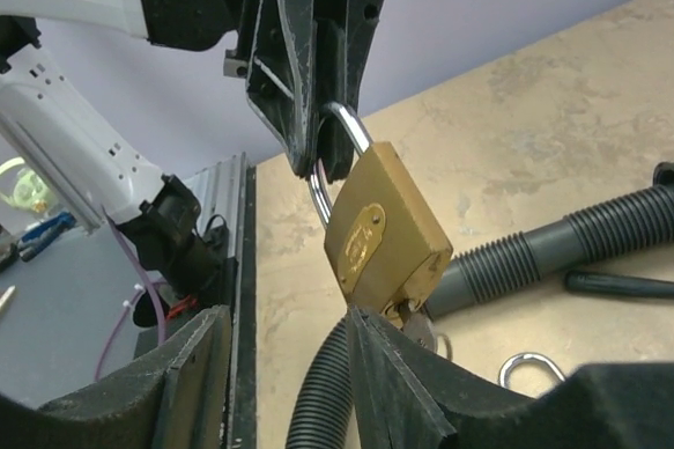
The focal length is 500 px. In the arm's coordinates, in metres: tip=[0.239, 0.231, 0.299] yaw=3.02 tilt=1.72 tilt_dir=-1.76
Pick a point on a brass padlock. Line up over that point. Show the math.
Brass padlock: at (386, 244)
Going straight down, the gripper lands: below the image
Offset right in the image ≈ 0.032 m
Offset up in the image ≈ 0.035 m
Image right, in the arm's axes = (cos(yaw), sin(yaw)) = (cos(3.02), sin(3.02)) = (-0.993, 0.121)
Image up, in the arm's axes = (-sin(yaw), cos(yaw)) = (-0.121, -0.993)
Move = offset right * image right + offset up * image up = 0.032 * (-0.993, 0.121) + 0.035 * (-0.121, -0.993) = (-0.036, -0.031) m
New position = tip + move = (0.239, 0.231) + (-0.036, -0.031) = (0.203, 0.200) m
Length of the move = sqrt((-0.036)^2 + (-0.031)^2) = 0.048 m
Lined up already (within 0.02 m)? 0.048 >= 0.02, so no
